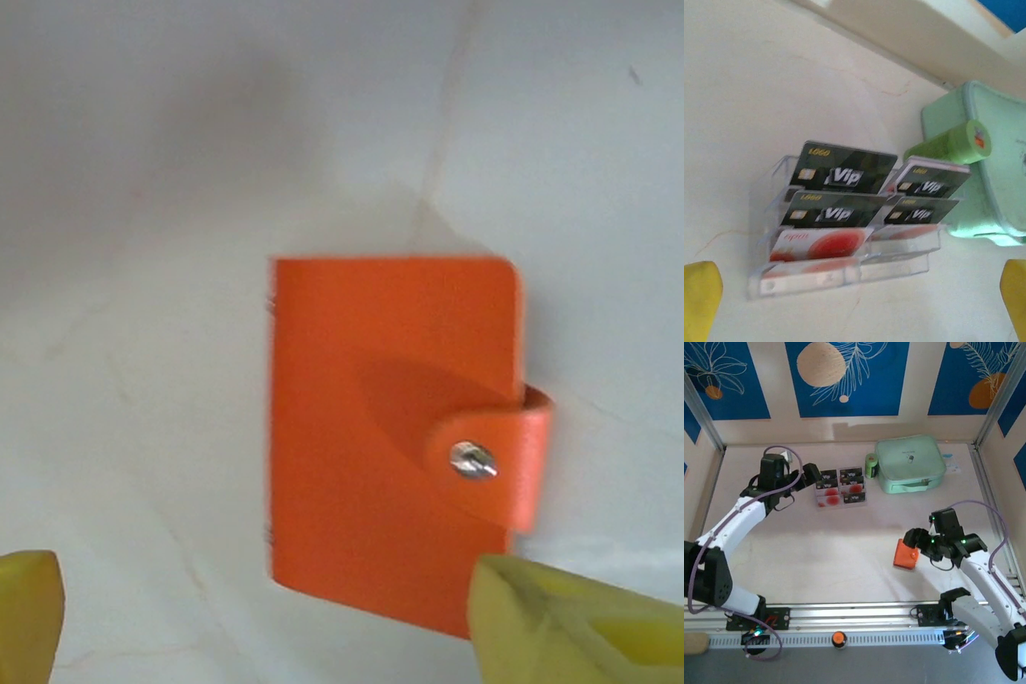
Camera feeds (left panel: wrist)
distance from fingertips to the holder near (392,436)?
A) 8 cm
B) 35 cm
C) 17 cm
A) 8 cm
